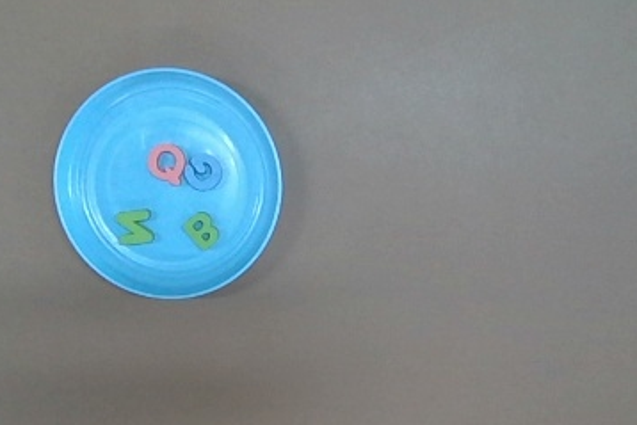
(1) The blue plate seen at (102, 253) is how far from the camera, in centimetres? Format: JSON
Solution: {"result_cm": 61.5}
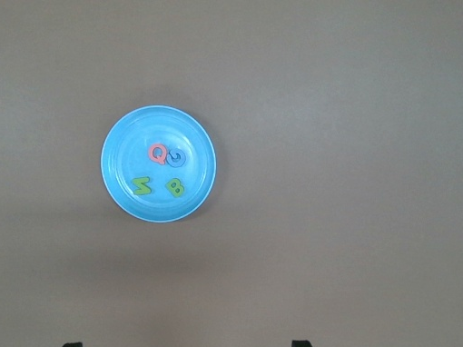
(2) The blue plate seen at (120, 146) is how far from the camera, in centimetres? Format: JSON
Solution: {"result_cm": 61.1}
